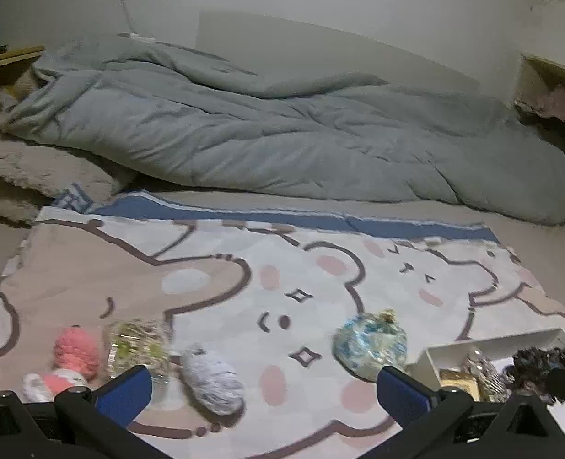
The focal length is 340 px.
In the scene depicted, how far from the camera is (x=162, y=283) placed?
43.5cm

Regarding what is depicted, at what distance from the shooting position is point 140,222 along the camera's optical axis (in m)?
0.511

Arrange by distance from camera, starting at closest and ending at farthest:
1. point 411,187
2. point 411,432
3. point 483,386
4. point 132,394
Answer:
point 411,432
point 132,394
point 483,386
point 411,187

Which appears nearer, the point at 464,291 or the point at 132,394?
the point at 132,394

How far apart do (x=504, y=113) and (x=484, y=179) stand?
52.6cm

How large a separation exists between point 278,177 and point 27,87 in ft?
1.913

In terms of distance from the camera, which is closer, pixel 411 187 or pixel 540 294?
pixel 540 294

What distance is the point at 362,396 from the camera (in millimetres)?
330

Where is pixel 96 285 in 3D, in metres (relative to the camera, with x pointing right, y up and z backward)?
(-0.250, -0.067, -0.407)

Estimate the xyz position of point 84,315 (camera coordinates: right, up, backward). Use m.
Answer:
(-0.245, -0.098, -0.363)

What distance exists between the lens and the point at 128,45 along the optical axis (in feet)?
2.535

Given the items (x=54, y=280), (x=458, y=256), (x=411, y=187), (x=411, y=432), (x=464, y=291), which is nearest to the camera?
(x=411, y=432)

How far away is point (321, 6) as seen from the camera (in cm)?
104.3

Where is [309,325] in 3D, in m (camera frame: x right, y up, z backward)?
(0.034, -0.117, -0.410)

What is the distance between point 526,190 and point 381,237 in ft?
2.382

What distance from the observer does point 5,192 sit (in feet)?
1.624

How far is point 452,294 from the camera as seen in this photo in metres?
0.521

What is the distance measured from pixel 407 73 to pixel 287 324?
1207mm

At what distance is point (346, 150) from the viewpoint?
0.800m

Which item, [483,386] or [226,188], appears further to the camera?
[226,188]

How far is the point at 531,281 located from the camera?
588 millimetres

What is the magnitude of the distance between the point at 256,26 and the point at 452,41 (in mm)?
807

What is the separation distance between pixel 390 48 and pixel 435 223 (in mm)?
798
